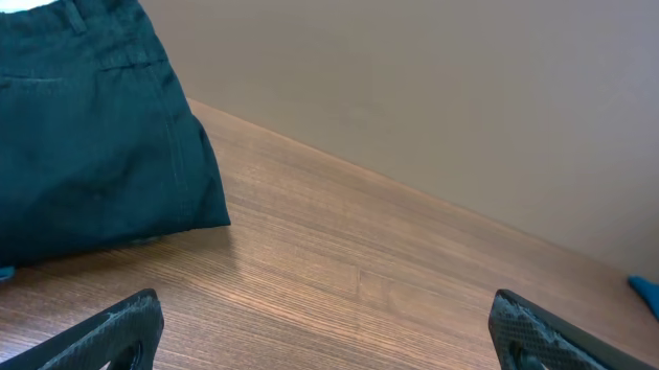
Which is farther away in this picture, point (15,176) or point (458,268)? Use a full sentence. In this photo, of point (15,176) and point (458,268), the more distant one is point (458,268).
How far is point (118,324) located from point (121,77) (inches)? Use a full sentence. The 3D distance between point (118,324) and point (121,77) comes to 10.1 inches.
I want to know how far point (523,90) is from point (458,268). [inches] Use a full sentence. The Euclidean distance from point (523,90) to point (458,268) measures 11.9 inches.
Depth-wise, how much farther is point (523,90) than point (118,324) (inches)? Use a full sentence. The range offset of point (523,90) beyond point (118,324) is 18.1 inches.
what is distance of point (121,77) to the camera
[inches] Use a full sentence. The distance between the lens and point (121,77) is 10.7 inches.
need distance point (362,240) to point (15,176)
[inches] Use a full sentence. A string stretched from point (362,240) to point (15,176) would measure 13.2 inches.
